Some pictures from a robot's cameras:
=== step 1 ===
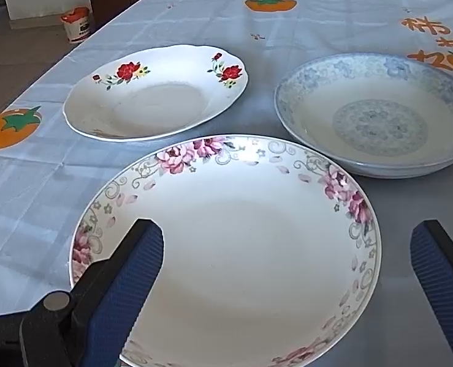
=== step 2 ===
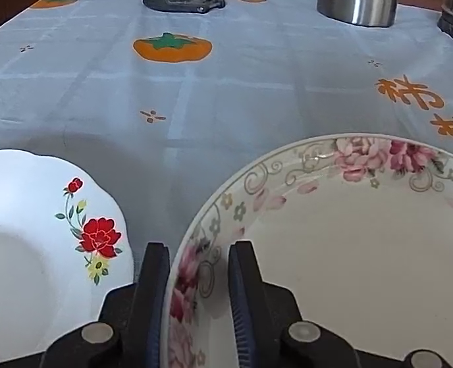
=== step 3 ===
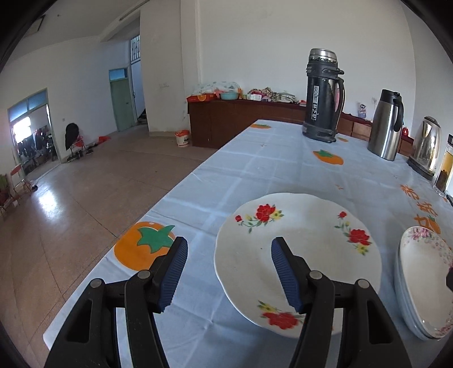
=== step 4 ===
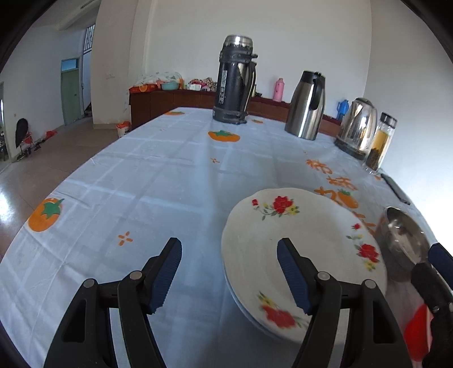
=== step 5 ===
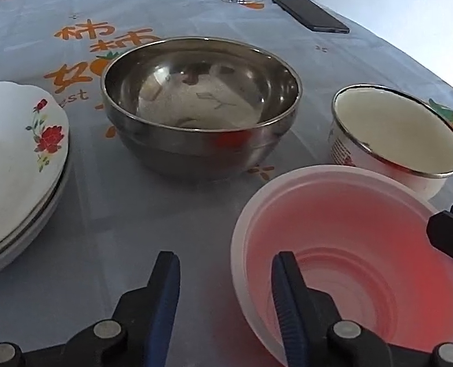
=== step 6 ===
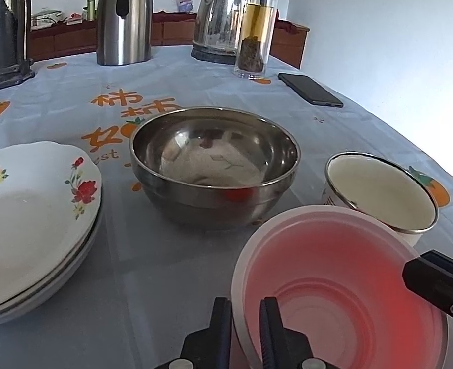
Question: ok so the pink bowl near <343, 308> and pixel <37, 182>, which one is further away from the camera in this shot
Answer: pixel <37, 182>

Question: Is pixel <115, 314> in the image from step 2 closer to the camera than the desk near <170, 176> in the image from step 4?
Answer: yes

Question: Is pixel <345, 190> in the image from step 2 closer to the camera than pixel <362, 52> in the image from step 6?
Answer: yes

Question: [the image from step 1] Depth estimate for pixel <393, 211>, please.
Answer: 23.2 cm

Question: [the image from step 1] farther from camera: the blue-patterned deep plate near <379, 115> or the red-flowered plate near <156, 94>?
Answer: the red-flowered plate

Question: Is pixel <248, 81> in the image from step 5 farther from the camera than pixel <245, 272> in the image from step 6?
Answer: yes

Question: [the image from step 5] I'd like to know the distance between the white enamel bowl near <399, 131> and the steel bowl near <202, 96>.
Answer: 16.1 cm

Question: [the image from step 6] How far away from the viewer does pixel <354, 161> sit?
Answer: 26.5 cm

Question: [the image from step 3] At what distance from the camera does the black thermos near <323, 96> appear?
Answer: 43.3 cm

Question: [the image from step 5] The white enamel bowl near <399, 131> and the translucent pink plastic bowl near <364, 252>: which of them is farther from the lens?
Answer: the white enamel bowl

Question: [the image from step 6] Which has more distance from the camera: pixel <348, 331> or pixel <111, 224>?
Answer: pixel <111, 224>

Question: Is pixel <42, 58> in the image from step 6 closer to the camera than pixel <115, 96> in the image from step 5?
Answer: no

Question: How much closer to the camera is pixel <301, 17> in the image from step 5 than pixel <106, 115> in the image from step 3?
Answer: 337.6 cm

